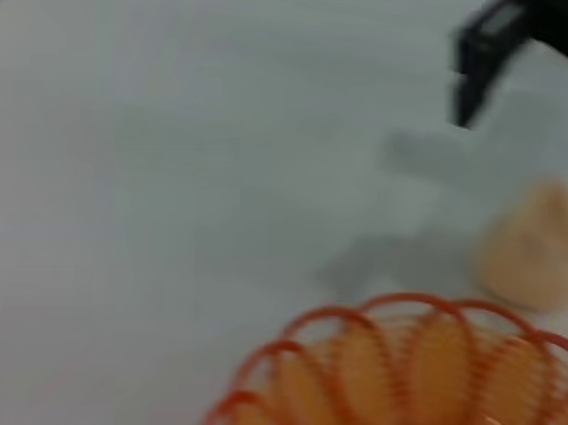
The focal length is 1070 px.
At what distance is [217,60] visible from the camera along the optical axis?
67.0 cm

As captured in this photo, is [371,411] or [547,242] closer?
[371,411]

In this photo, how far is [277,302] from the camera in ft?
1.55

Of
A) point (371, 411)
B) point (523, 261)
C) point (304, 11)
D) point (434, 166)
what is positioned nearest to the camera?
point (371, 411)

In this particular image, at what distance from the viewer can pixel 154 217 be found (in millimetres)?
517

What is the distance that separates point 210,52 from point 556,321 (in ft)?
0.97

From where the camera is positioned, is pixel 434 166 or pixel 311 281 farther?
pixel 434 166

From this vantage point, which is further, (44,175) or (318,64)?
(318,64)

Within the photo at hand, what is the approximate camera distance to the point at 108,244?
0.49 metres

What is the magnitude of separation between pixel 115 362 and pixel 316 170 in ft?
0.61

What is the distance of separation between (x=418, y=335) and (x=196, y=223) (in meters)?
0.14

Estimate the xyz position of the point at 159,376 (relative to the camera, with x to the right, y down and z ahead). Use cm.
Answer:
(-4.9, 6.4, 42.6)

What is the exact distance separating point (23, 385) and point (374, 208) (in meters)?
0.21

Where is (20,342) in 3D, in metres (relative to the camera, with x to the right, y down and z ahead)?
(-0.104, 0.052, 0.433)

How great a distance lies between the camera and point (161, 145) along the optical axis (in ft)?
1.89

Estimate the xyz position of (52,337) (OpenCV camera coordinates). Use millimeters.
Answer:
(-93, 50, 437)

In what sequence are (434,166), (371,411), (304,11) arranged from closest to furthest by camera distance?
(371,411) → (434,166) → (304,11)

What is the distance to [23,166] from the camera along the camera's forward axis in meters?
0.54

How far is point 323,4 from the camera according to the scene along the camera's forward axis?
2.526 ft

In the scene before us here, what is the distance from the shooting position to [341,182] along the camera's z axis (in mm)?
566

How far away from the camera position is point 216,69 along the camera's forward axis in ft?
2.16

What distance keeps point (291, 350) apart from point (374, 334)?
0.136 ft

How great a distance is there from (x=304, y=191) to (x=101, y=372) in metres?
0.17
